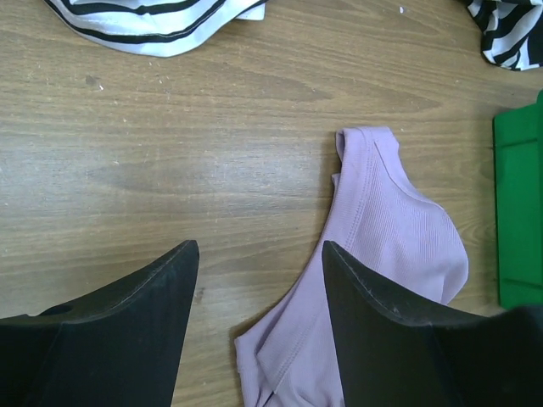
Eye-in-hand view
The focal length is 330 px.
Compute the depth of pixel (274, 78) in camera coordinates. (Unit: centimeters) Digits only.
25.5
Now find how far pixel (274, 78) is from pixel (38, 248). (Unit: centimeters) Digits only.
19.5
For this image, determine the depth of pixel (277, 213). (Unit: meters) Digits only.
0.256
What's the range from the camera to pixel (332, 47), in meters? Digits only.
0.278
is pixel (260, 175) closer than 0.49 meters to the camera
yep
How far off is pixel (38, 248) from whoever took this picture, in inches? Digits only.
7.5
